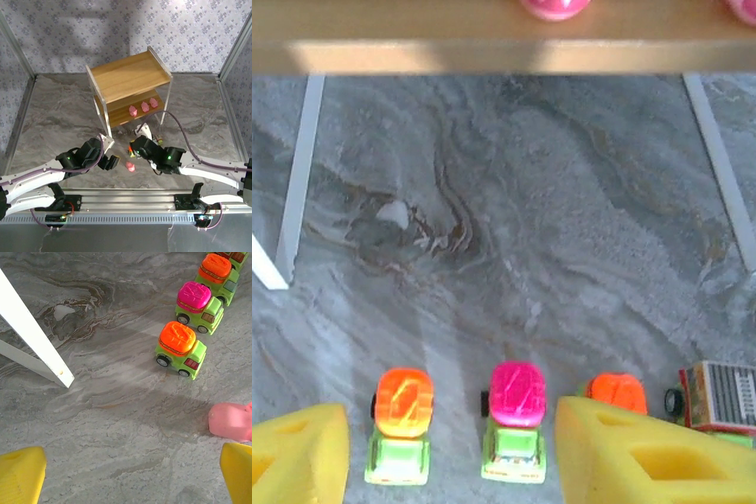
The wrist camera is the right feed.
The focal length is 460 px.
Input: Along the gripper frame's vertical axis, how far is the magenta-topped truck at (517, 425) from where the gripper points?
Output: Down: 3 in.
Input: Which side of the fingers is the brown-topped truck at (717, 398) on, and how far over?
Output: Right: 5 in.
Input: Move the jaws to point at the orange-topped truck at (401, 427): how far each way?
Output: Left: 1 in, down: 3 in.
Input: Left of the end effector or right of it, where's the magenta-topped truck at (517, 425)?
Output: Right.
